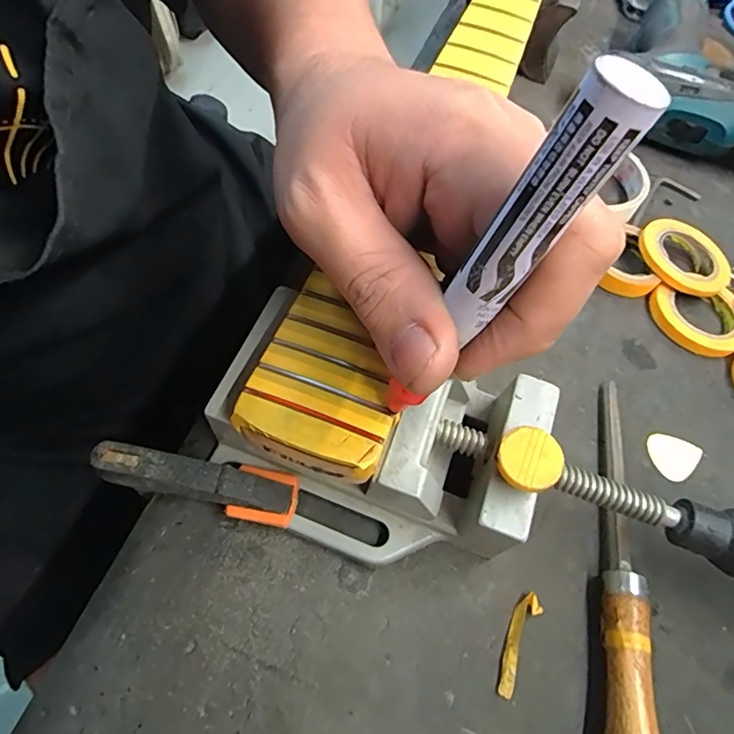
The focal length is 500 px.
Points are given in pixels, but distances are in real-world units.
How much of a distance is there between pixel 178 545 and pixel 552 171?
0.198 meters

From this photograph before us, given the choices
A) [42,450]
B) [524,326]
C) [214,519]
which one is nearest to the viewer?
[524,326]

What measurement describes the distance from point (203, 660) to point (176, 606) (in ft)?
0.074

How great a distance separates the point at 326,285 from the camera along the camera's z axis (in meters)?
0.210

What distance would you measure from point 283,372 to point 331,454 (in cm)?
3.7

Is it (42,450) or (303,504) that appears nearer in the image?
(303,504)

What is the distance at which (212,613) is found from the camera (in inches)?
7.79

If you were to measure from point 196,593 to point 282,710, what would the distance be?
5.5 cm

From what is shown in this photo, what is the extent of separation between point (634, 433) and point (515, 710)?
0.478ft

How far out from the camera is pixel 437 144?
0.126 meters

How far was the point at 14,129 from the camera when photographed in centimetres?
20.8

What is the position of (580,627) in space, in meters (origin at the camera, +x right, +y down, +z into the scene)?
(0.091, 0.111, 0.212)

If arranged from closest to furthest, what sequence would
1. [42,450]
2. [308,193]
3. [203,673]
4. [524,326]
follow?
[524,326], [308,193], [203,673], [42,450]

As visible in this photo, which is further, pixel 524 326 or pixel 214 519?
pixel 214 519

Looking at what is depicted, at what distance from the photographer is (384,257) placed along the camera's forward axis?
0.138 meters

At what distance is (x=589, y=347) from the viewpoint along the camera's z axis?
288 millimetres

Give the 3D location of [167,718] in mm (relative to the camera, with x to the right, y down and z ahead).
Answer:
(-73, 128, 180)

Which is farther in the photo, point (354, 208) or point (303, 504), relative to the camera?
point (303, 504)

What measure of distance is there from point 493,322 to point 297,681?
157 mm

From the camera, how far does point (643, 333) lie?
29.7cm

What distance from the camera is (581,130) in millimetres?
88

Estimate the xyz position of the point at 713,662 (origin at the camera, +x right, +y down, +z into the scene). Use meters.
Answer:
(0.147, 0.125, 0.211)

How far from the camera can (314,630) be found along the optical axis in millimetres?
199
